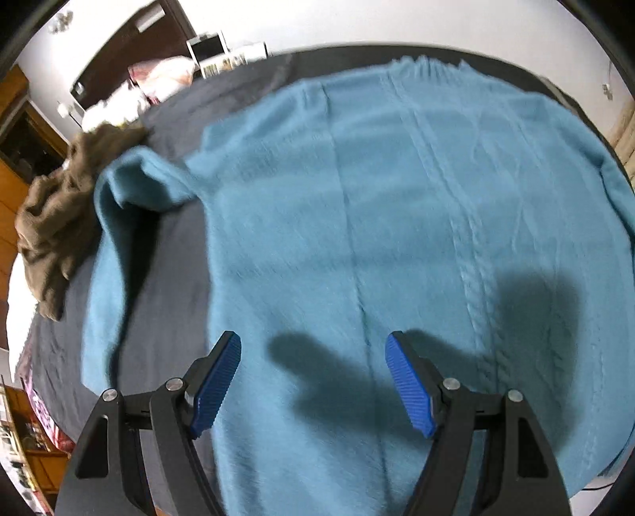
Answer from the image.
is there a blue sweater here Yes.
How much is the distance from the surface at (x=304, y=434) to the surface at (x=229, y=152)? ~0.240 metres.
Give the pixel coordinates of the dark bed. (x=167, y=278)
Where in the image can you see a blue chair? Not found.
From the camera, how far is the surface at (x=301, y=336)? ~0.142 metres.
